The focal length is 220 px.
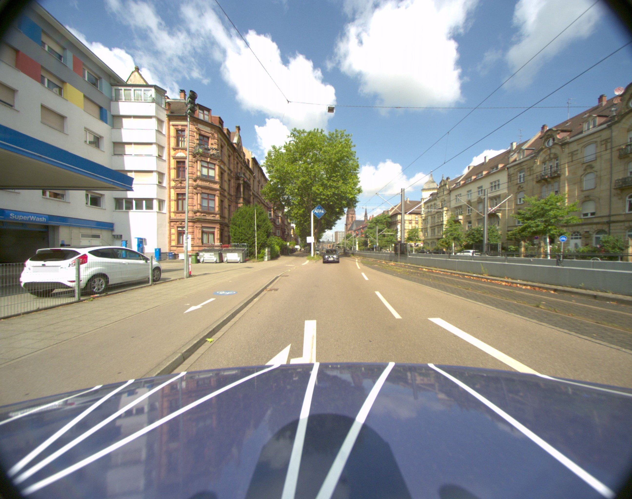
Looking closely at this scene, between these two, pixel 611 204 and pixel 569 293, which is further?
pixel 611 204

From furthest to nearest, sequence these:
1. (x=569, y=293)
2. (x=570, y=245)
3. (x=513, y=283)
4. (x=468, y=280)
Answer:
1. (x=570, y=245)
2. (x=468, y=280)
3. (x=513, y=283)
4. (x=569, y=293)

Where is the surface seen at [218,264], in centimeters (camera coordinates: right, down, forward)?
(-896, 119, 2015)

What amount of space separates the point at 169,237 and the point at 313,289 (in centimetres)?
2201

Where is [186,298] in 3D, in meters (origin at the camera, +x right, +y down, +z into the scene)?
(-4.07, 1.46, 6.92)

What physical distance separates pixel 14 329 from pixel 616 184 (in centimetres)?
4572

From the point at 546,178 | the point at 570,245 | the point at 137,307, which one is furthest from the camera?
the point at 546,178

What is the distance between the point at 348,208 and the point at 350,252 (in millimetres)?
14608

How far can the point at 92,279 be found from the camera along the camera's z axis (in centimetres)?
633

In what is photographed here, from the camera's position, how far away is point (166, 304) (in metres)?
6.18

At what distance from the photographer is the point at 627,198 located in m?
24.9

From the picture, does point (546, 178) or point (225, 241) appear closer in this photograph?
point (225, 241)

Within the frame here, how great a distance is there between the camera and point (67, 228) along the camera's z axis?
60.7 ft

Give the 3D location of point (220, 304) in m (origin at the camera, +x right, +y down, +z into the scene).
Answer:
(-2.80, 1.50, 6.41)

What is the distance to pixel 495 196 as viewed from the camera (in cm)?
4261

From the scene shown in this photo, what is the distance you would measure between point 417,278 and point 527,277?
4135mm

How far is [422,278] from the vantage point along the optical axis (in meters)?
11.1

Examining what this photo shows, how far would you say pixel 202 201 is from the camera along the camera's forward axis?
79.4ft

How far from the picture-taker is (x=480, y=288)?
8436 millimetres

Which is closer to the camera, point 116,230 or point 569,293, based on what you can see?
point 569,293

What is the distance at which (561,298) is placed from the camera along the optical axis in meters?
6.78

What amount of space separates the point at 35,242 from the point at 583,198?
193 ft

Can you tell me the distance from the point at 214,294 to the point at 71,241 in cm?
2071
